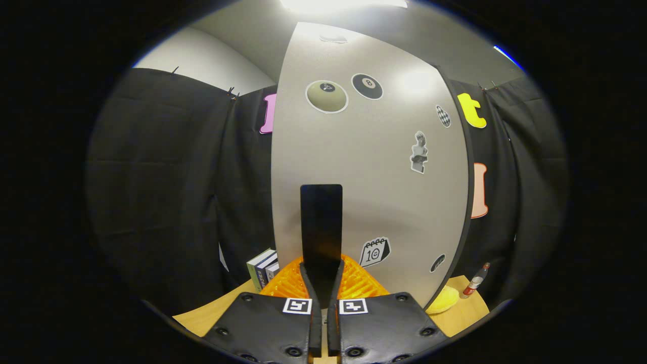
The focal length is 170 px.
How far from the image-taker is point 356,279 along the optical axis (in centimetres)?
9.6

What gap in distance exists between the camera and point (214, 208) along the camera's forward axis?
790mm

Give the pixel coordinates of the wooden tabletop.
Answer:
(212, 313)

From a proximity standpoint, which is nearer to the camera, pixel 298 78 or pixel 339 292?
pixel 339 292

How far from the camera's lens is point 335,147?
144 mm

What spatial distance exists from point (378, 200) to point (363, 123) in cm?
9.1

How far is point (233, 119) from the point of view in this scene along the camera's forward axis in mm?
780

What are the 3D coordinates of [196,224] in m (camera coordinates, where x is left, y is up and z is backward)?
(0.719, -0.227, -0.679)

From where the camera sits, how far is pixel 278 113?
128 millimetres

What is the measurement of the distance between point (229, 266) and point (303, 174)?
1041 mm

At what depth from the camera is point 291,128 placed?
13.3 centimetres

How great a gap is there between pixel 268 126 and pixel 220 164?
36.5 centimetres

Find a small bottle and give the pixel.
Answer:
(475, 280)

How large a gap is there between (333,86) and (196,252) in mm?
1035

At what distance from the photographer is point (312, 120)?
137 mm

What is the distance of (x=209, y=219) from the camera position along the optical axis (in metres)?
0.750

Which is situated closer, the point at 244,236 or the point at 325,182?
the point at 325,182

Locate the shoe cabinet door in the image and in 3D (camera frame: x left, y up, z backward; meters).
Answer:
(374, 167), at (-0.045, 0.024, -0.157)

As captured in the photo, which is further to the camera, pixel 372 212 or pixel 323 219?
pixel 372 212

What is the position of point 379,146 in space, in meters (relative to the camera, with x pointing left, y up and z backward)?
(-0.052, 0.049, -0.157)
